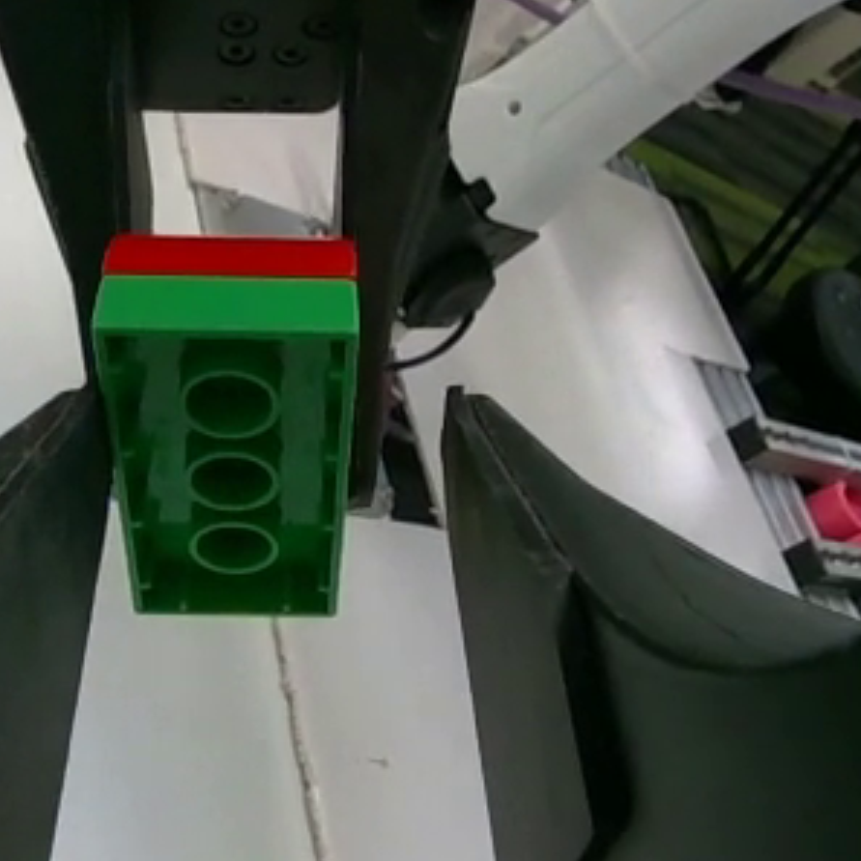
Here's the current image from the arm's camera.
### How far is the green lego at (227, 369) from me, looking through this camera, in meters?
0.138 m

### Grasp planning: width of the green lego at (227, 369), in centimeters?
3.1 cm

